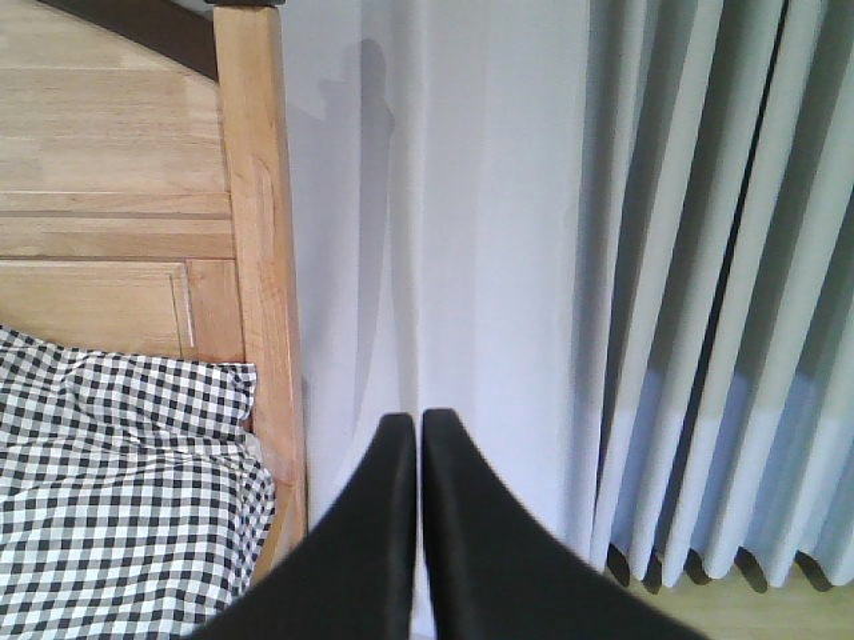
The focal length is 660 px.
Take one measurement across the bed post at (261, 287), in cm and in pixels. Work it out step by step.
True size: about 7.1 cm
Opposite edges: (239, 289), (295, 284)
Apparent size = sqrt((295 - 239)^2 + (289 - 284)^2) = 56 px
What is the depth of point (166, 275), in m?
0.840
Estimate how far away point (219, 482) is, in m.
0.735
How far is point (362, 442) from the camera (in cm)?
101.2
